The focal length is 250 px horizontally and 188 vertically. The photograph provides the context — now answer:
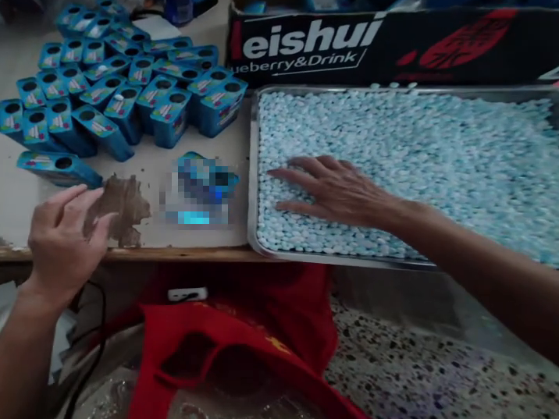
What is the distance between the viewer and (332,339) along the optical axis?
0.473 m

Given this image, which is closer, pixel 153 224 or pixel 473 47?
pixel 153 224

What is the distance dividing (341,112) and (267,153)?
6.65 inches

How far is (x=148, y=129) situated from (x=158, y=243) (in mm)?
264

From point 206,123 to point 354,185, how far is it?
0.242 m

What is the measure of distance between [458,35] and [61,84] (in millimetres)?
552

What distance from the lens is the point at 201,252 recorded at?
349mm

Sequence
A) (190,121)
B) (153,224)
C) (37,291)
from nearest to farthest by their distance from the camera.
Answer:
1. (37,291)
2. (153,224)
3. (190,121)

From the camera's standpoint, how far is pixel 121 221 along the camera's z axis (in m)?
0.333

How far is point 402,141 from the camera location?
0.503 m

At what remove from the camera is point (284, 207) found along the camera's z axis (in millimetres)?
384

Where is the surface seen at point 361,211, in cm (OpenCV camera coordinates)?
(9.0, 0.1, 36.5)

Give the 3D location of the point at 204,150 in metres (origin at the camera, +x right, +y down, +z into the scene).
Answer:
(-0.124, -0.136, 0.411)

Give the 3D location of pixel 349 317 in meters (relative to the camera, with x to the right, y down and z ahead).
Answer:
(0.238, 0.544, 1.167)

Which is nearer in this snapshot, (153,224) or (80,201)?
(80,201)

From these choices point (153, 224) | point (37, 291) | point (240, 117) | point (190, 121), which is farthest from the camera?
point (240, 117)

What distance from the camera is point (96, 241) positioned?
23.7 centimetres

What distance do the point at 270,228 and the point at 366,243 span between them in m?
0.127

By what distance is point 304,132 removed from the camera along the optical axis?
1.509ft

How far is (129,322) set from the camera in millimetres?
280

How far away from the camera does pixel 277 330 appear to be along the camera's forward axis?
0.409 m

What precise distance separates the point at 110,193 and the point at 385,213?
1.248 ft
